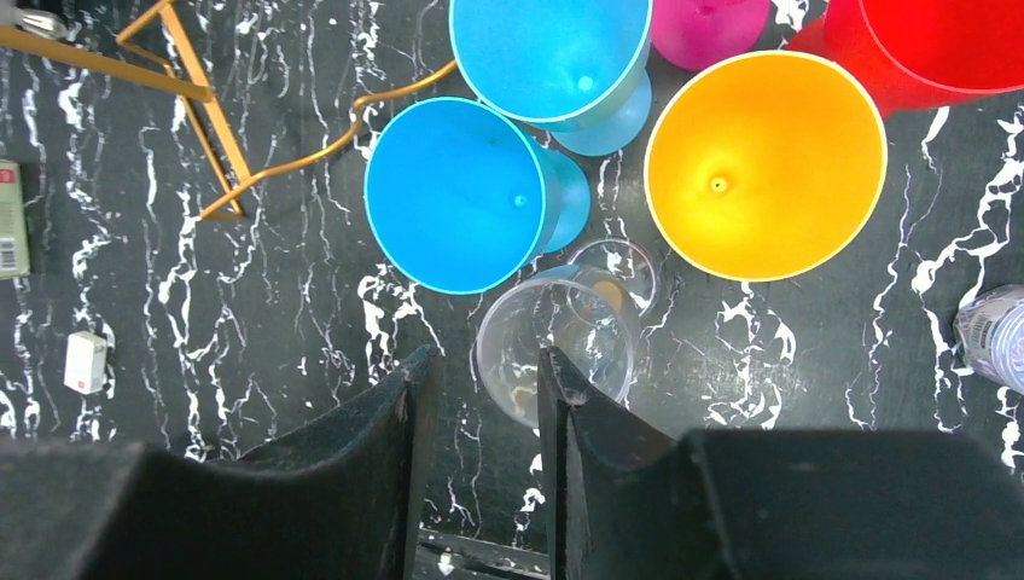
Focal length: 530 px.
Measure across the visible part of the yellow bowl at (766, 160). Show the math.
True span ≈ 8.4 cm
Edge pixels: (766, 51), (766, 280)
Apparent span = 280 − 51 = 229 px
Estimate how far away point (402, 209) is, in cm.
25.8
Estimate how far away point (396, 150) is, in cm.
24.3
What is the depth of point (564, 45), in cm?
28.7
